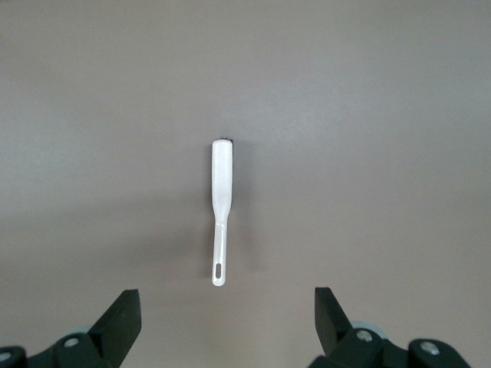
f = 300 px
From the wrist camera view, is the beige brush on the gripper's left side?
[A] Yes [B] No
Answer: [A]
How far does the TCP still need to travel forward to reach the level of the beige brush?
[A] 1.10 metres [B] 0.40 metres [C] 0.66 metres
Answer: [B]
